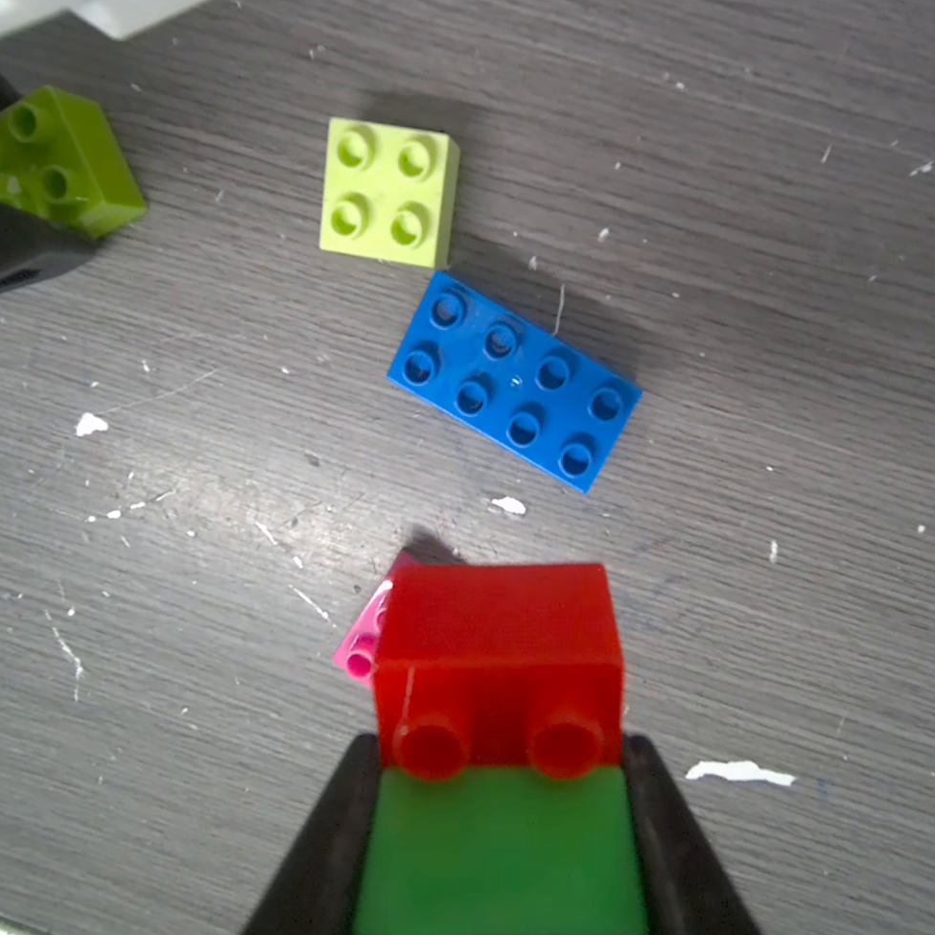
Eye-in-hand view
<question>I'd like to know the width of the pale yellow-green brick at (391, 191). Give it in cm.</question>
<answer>3.5 cm</answer>
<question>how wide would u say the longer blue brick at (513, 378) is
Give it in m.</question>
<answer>0.031 m</answer>
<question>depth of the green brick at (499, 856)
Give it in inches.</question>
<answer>2.8 in</answer>
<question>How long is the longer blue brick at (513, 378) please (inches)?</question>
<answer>2.5 in</answer>
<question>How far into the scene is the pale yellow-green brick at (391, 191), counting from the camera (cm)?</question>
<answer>16.8 cm</answer>
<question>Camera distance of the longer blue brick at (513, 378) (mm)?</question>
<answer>174 mm</answer>
